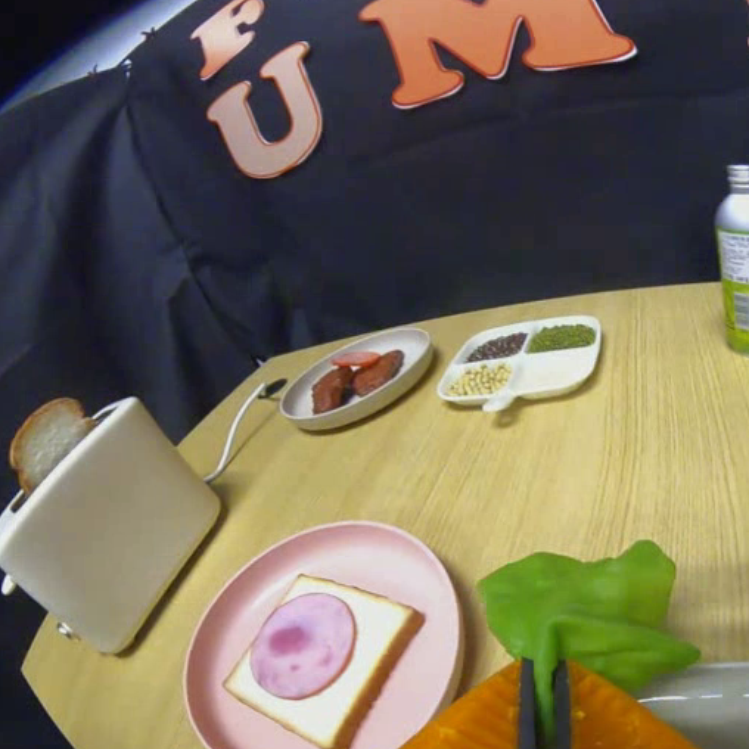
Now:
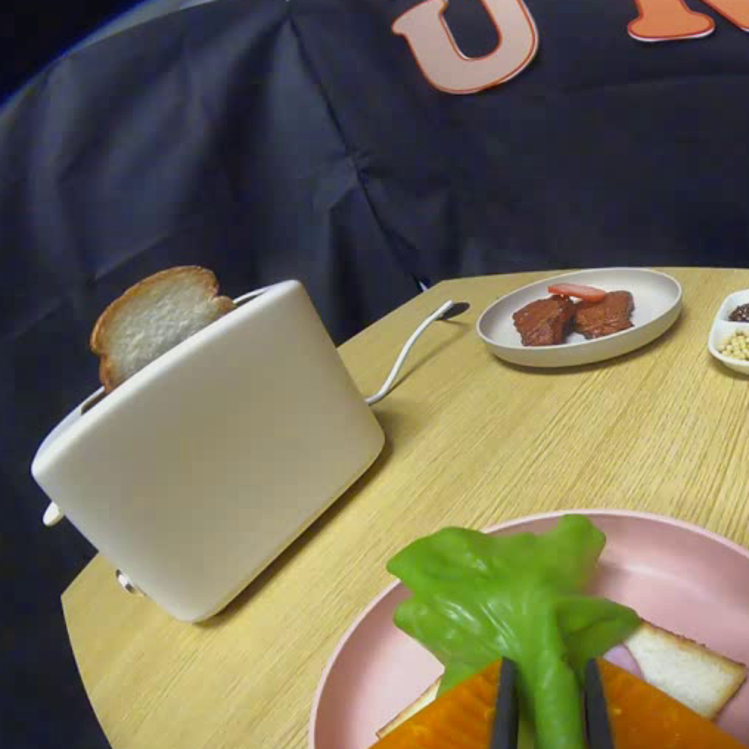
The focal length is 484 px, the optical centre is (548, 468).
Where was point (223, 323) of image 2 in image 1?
[92, 436]
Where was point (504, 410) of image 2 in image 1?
[300, 467]
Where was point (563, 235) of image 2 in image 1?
[363, 298]
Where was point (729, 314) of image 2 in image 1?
[465, 357]
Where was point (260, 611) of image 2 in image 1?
[156, 638]
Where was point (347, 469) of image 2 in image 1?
[196, 530]
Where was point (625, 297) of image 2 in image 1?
[395, 355]
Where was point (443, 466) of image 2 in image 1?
[259, 516]
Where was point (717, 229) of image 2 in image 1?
[481, 274]
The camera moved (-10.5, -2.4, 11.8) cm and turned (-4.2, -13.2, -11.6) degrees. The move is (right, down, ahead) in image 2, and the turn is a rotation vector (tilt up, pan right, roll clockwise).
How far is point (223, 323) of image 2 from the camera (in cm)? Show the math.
In image 1: (92, 436)
Lens distortion: too large to triangulate
Depth by eye ~ 22.2 cm
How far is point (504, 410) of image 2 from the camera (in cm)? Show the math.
In image 1: (300, 467)
Lens distortion: too large to triangulate
Depth by eye ~ 38.5 cm
